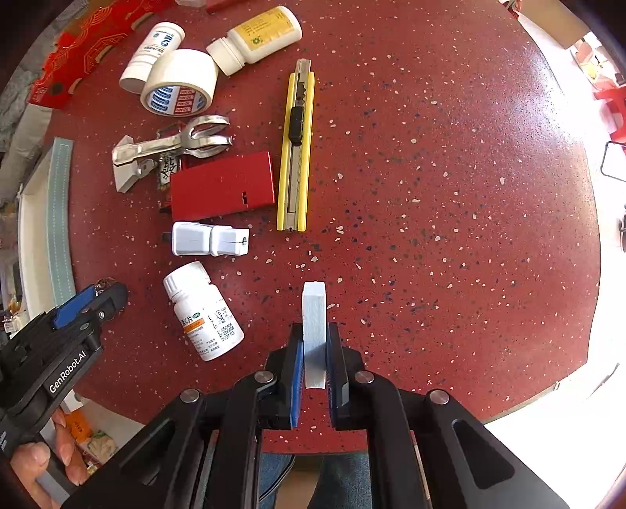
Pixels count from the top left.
(1) What depth would a depth sensor at the camera report for pixel x=352, y=357, in centimetres?
Solution: 9.1 cm.
(2) Tell me how far into the scene pixel x=250, y=305 sits, measured from the camera. (Unit: centimetres)
Solution: 15.5 cm.
(3) In this picture, how far from the camera is pixel x=386, y=416, in centimetres?
Solution: 5.4 cm.
(4) Depth to pixel x=219, y=138, please. (Unit: centimetres)
Solution: 12.8 cm.
(5) Depth reading at pixel x=337, y=65, in centimetres?
Solution: 12.6 cm.
(6) Could you estimate how far pixel x=434, y=147 is from the camera, in centimetres?
Solution: 12.7 cm.
(7) depth of pixel x=306, y=84
(Unit: centimetres)
Solution: 12.5 cm.
